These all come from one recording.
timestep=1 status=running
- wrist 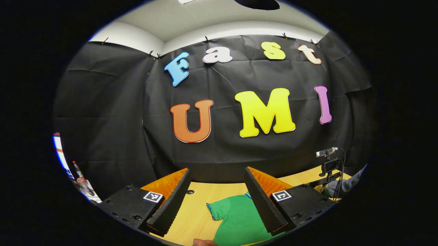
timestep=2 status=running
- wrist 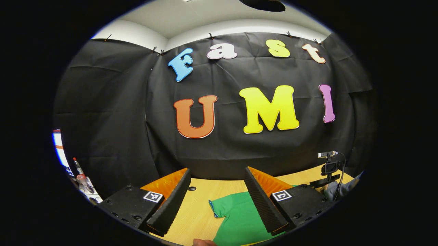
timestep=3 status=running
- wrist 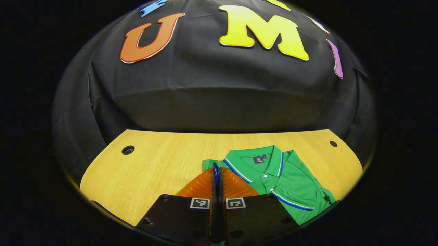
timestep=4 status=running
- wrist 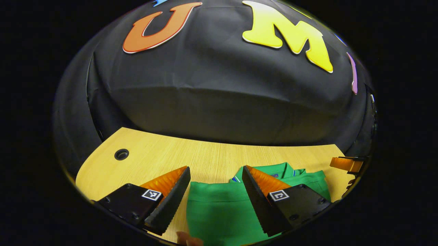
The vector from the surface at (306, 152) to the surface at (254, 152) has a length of 21.9 cm.
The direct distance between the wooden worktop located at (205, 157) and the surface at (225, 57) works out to 27.3 cm.
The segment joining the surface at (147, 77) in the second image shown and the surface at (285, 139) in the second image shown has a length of 116.6 cm.
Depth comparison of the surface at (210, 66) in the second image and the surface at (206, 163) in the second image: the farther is the surface at (210, 66) in the second image.
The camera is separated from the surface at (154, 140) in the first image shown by 67.6 cm.
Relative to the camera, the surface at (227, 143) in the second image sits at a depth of 60.0 cm.
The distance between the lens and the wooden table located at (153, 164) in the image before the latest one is 22.6 cm.
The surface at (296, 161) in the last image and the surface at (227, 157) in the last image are 21.4 cm apart.
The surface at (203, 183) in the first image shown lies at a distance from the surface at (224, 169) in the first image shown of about 18.4 cm.
